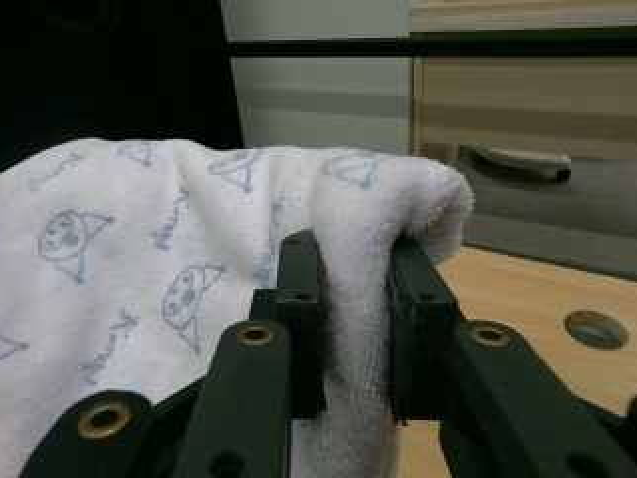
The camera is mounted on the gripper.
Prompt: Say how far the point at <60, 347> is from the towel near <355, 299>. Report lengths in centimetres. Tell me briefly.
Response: Close to 8.8 cm.

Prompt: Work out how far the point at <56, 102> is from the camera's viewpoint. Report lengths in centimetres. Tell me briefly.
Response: The point at <56, 102> sits about 99.3 cm away.

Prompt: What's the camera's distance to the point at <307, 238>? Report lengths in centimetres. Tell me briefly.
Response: Close to 10.3 cm.

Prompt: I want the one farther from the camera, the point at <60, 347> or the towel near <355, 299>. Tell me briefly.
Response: That would be the point at <60, 347>.

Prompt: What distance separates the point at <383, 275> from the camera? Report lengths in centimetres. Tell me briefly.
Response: Somewhere near 9.1 cm.

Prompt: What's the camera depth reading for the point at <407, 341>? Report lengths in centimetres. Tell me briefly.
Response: 7.8 cm, roughly.

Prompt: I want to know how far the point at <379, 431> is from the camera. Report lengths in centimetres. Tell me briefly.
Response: 8.4 cm, roughly.

